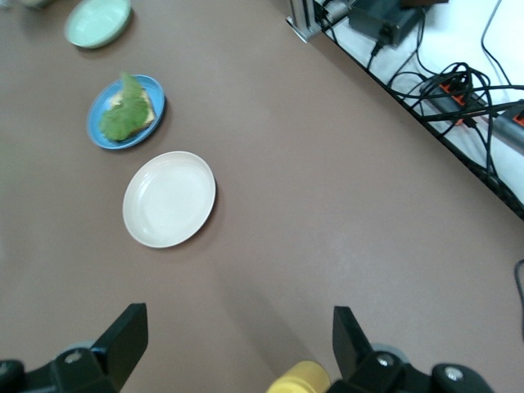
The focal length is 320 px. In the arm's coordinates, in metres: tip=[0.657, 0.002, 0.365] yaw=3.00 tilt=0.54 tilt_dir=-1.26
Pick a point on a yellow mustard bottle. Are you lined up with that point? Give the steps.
Yellow mustard bottle: at (298, 377)
Spot straight below the gripper: (315, 315)
Error right in the image ≈ -0.009 m
Error up in the image ≈ -0.066 m
Image right, in the arm's axes = (cos(yaw), sin(yaw)) = (cos(3.00), sin(3.00)) = (-0.990, 0.141)
Image up, in the arm's axes = (-sin(yaw), cos(yaw)) = (-0.141, -0.990)
Move = error right × image right + error up × image up = -0.009 × (-0.990, 0.141) + (-0.066) × (-0.141, -0.990) = (0.018, 0.064) m
Target = tip + move = (0.657, 0.002) + (0.018, 0.064) = (0.675, 0.066) m
Length of the move = √(0.018² + 0.064²) = 0.066 m
Lined up (within 0.02 m)? 0.066 ≥ 0.02, so no
